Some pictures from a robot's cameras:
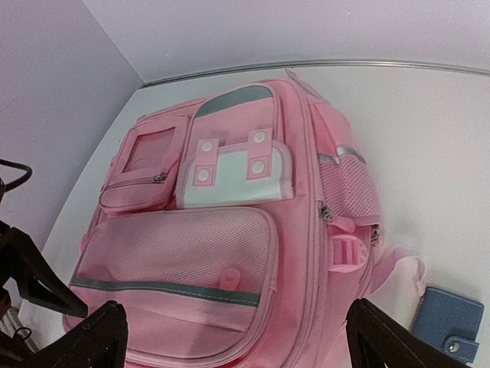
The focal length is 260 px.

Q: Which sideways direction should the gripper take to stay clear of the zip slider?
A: left
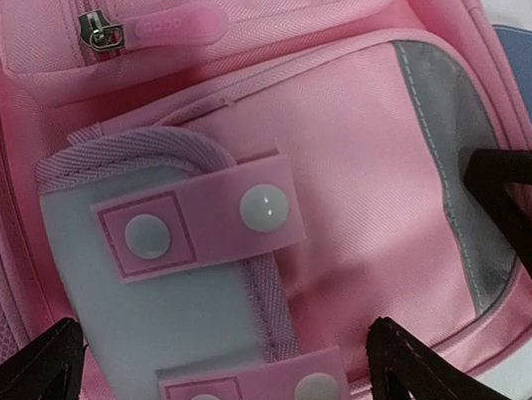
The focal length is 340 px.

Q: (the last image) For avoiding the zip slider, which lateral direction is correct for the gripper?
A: right
